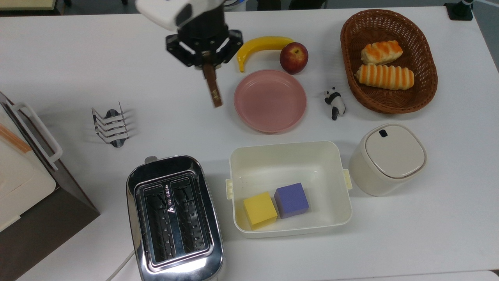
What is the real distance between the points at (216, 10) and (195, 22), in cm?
3.5
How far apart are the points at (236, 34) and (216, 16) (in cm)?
7.4
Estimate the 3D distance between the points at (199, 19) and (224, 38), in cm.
7.7
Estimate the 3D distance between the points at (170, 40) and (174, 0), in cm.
13.2
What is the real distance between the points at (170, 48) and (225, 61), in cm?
9.8
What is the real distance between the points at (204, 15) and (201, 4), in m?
0.03
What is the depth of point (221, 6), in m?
0.51
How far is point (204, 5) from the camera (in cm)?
46.9
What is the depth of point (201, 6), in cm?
46.8
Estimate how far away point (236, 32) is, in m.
0.58
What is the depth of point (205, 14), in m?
0.49
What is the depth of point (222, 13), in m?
0.52
